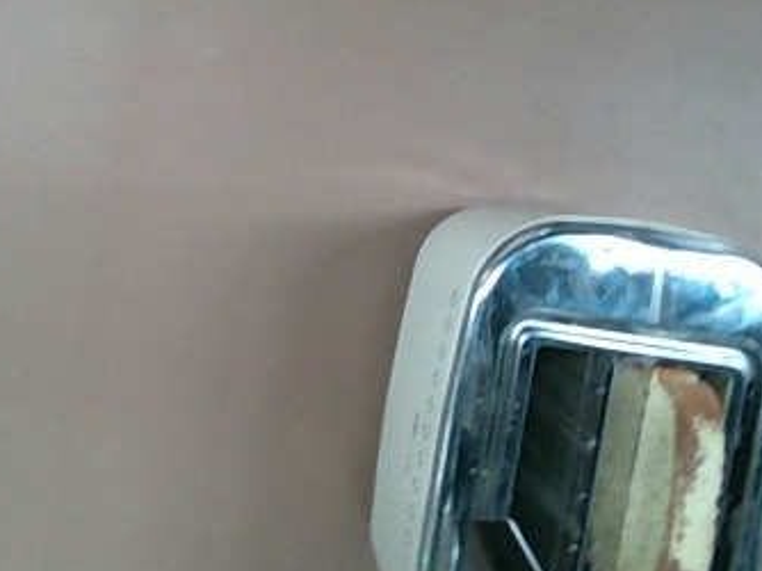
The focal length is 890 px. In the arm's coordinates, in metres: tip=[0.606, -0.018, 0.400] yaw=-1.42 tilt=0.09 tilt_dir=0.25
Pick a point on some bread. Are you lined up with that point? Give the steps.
Bread: at (660, 462)
Spot straight below the gripper: (256, 295)
Offset right in the picture ≈ 0.177 m
Offset up in the picture ≈ -0.054 m
Picture right, in the arm's axes = (cos(yaw), sin(yaw)) = (cos(-1.42), sin(-1.42)) = (0.150, -0.989)
Picture up, in the arm's axes = (-sin(yaw), cos(yaw)) = (0.989, 0.150)
Move = offset right * picture right + offset up * picture up = 0.177 * (0.150, -0.989) + (-0.054) * (0.989, 0.150) = (-0.027, -0.183) m
Goal = tip + move = (0.606, -0.018) + (-0.027, -0.183) = (0.579, -0.201) m
Length of the move = sqrt((-0.027)^2 + (-0.183)^2) = 0.185 m
Lined up (within 0.02 m)? 0.185 >= 0.02, so no
